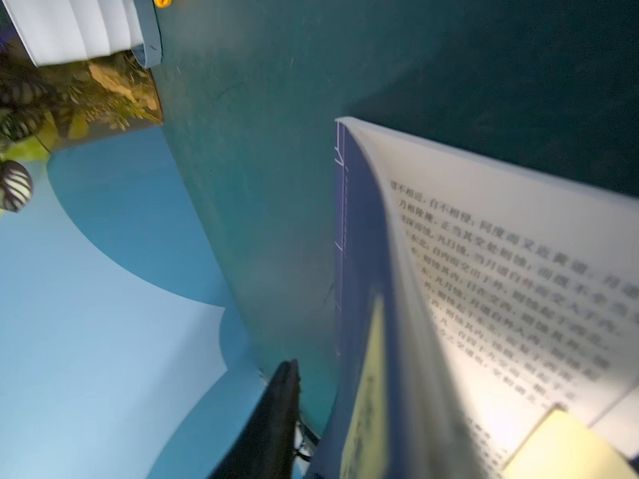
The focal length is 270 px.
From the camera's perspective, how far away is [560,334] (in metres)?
0.081

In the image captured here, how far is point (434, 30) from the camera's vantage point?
0.083 metres

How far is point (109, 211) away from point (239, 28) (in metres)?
0.492

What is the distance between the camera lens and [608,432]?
0.082 m

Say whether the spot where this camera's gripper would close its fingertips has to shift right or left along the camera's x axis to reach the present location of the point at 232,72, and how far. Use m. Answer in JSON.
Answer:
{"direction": "left", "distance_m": 0.069}

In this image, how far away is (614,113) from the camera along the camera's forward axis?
0.060 metres

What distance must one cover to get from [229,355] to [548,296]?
64.1cm

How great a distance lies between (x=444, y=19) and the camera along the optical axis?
8.0 centimetres

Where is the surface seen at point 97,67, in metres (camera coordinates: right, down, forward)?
(-0.308, -0.223, 0.373)

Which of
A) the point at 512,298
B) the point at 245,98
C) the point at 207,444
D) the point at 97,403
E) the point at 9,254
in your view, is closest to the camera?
the point at 512,298

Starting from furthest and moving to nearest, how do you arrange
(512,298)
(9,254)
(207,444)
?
(207,444)
(9,254)
(512,298)

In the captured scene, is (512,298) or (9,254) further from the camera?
(9,254)

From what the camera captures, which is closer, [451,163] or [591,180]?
[591,180]

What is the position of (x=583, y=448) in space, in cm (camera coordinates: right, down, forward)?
(8.6, 6.4, 8.7)

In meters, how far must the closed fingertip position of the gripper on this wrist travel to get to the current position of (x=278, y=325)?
0.259

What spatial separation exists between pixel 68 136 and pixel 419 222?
529 mm

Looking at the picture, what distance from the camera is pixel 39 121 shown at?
371mm

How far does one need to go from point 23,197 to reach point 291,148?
39.2 cm

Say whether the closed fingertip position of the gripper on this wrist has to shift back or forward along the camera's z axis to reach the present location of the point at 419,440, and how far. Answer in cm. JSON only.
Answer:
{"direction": "back", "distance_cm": 3.1}

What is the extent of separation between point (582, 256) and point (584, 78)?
0.142 ft

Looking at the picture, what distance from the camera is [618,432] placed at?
0.263 feet

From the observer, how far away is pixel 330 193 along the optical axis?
0.157m

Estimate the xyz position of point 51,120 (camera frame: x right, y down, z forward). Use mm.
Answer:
(-376, -156, 381)

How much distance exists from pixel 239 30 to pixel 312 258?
0.497 ft

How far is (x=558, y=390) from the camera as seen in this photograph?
87 mm

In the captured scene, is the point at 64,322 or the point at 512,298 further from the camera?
the point at 64,322

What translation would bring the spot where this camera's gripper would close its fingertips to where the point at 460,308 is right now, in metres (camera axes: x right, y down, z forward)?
(0.053, -0.022, 0.009)
